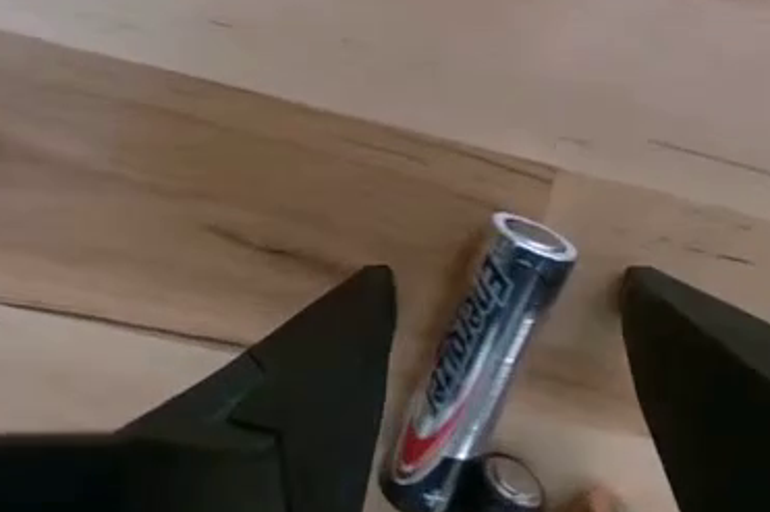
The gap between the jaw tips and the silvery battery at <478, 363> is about 1.5 centimeters.
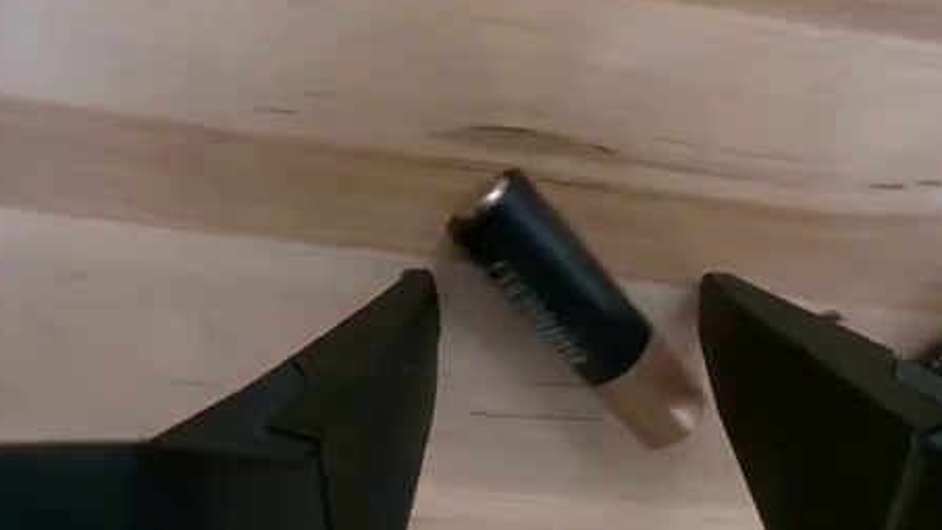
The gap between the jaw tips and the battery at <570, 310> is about 1.1 centimeters.
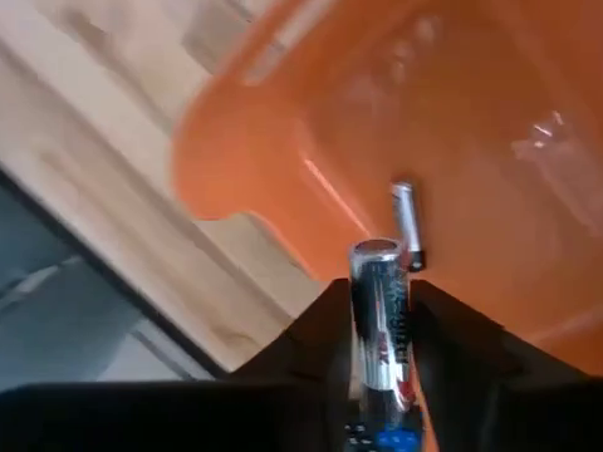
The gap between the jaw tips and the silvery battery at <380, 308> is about 1.4 centimeters.
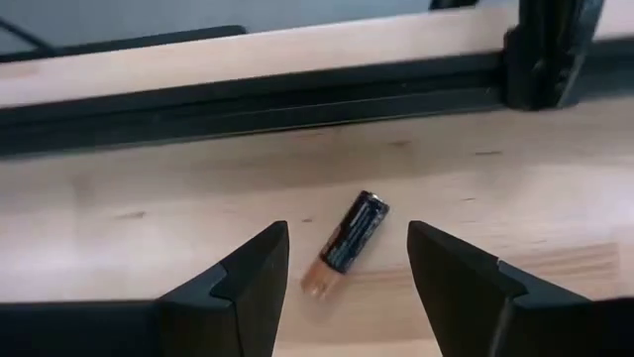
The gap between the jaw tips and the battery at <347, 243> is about 2.5 centimeters.
